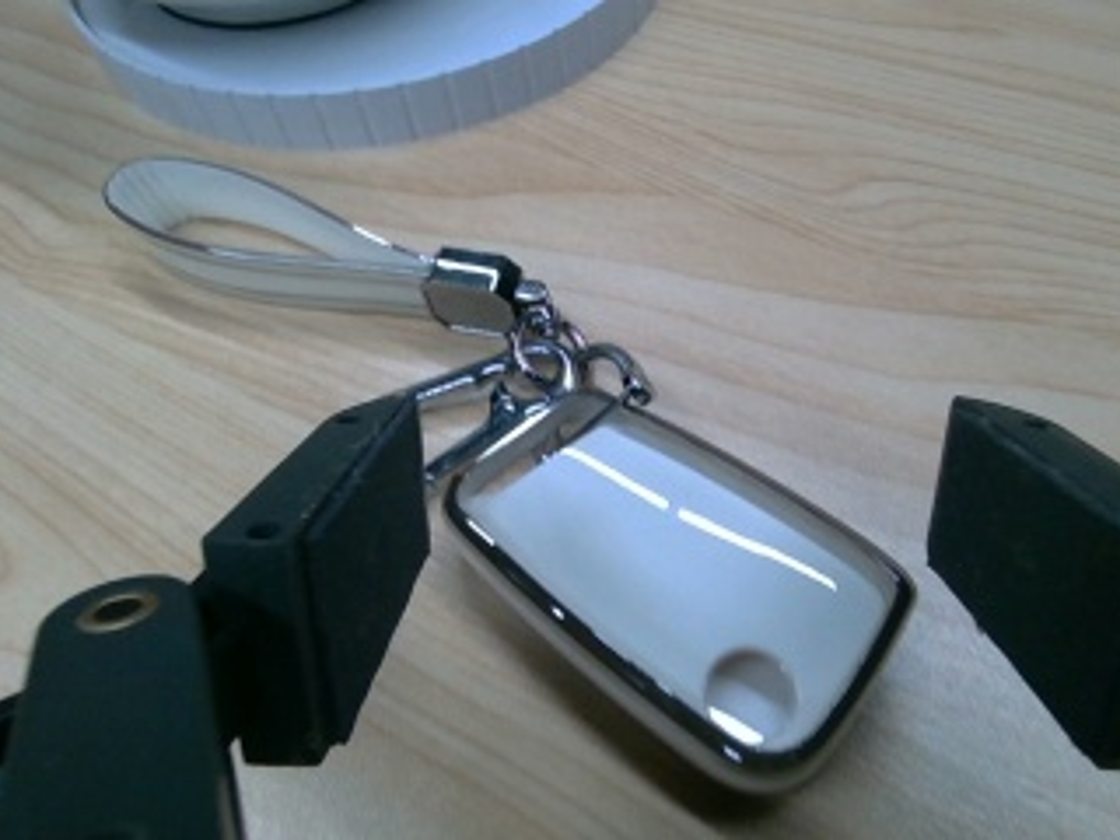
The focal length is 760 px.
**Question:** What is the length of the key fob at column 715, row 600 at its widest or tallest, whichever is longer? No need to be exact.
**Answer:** ~7 centimeters

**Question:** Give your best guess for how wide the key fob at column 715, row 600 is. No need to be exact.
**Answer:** ~4 centimeters

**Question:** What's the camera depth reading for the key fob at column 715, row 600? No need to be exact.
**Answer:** ~11 centimeters

